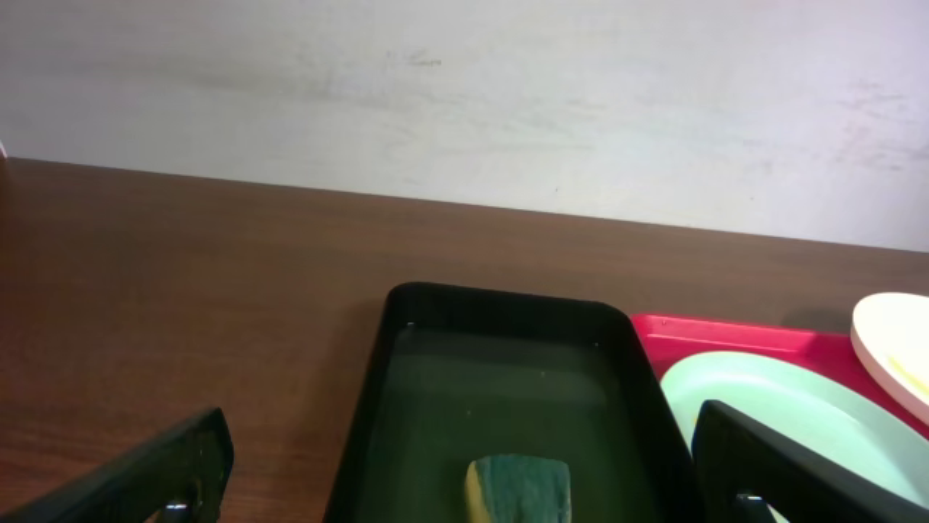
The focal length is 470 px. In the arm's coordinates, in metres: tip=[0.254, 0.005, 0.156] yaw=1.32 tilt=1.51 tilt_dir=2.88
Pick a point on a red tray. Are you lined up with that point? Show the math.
Red tray: at (675, 336)
Going straight down, the gripper lands: below the picture
Offset right in the picture ≈ 0.206 m
Offset up in the picture ≈ 0.261 m
Picture right, in the arm's axes = (cos(yaw), sin(yaw)) = (cos(1.32), sin(1.32)) = (0.248, 0.969)
Picture up, in the arm's axes = (-sin(yaw), cos(yaw)) = (-0.969, 0.248)
Move = offset right × picture right + offset up × picture up = 0.206 × (0.248, 0.969) + 0.261 × (-0.969, 0.248) = (-0.202, 0.264) m
Target = tip + move = (0.254, 0.005) + (-0.202, 0.264) = (0.052, 0.269) m
Length of the move = √((-0.202)² + 0.264²) = 0.332 m
Lined up (within 0.02 m)? 0.332 ≥ 0.02, so no
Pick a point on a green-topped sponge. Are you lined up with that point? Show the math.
Green-topped sponge: at (517, 485)
Going straight down, the gripper lands: below the picture
Offset right in the picture ≈ 0.044 m
Offset up in the picture ≈ 0.087 m
Picture right, in the arm's axes = (cos(yaw), sin(yaw)) = (cos(1.32), sin(1.32)) = (0.248, 0.969)
Picture up, in the arm's axes = (-sin(yaw), cos(yaw)) = (-0.969, 0.248)
Move = offset right × picture right + offset up × picture up = 0.044 × (0.248, 0.969) + 0.087 × (-0.969, 0.248) = (-0.073, 0.064) m
Target = tip + move = (0.254, 0.005) + (-0.073, 0.064) = (0.181, 0.069) m
Length of the move = √((-0.073)² + 0.064²) = 0.097 m
Lined up (within 0.02 m)? 0.097 ≥ 0.02, so no
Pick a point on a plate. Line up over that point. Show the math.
Plate: at (799, 401)
Going straight down, the gripper lands: below the picture
Offset right in the picture ≈ 0.274 m
Offset up in the picture ≈ 0.189 m
Picture right, in the arm's axes = (cos(yaw), sin(yaw)) = (cos(1.32), sin(1.32)) = (0.248, 0.969)
Picture up, in the arm's axes = (-sin(yaw), cos(yaw)) = (-0.969, 0.248)
Move = offset right × picture right + offset up × picture up = 0.274 × (0.248, 0.969) + 0.189 × (-0.969, 0.248) = (-0.115, 0.312) m
Target = tip + move = (0.254, 0.005) + (-0.115, 0.312) = (0.139, 0.317) m
Length of the move = √((-0.115)² + 0.312²) = 0.333 m
Lined up before moving (within 0.02 m)? 0.333 ≥ 0.02, so no
